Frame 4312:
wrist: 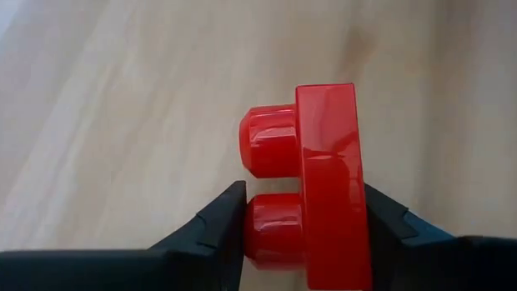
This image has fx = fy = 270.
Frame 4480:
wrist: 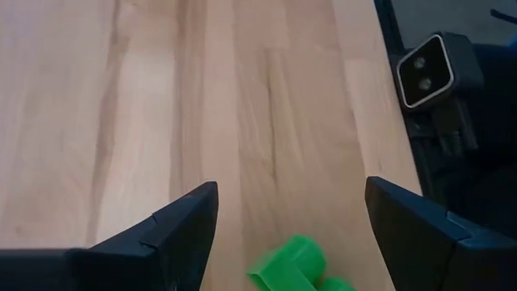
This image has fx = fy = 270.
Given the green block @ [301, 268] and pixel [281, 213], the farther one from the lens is pixel [281, 213].
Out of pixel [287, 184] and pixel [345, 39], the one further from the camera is pixel [345, 39].
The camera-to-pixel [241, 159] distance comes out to 18.4 centimetres.
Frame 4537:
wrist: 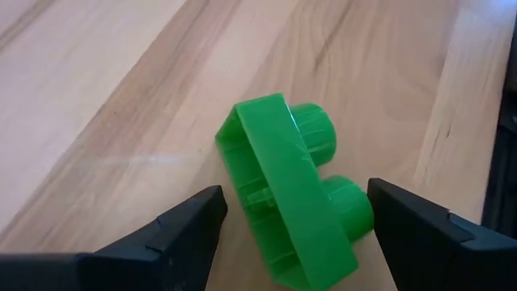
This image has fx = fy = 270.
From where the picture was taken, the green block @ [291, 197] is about 7.5 centimetres away.
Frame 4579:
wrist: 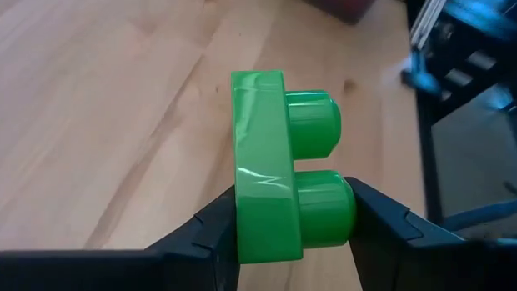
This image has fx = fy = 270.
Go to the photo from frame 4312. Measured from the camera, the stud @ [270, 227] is 8.0 centimetres away.
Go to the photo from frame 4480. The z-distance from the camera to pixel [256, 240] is 16.8 centimetres.
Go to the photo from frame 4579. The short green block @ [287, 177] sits 7.5 centimetres from the camera.
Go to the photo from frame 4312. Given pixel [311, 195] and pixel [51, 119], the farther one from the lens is pixel [51, 119].
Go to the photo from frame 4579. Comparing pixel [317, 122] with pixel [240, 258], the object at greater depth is pixel [317, 122].
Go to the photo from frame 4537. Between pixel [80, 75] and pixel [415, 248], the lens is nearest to pixel [415, 248].
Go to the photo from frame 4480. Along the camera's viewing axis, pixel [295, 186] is 18.3 centimetres out.
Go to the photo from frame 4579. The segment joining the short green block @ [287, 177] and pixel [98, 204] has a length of 13.0 centimetres.
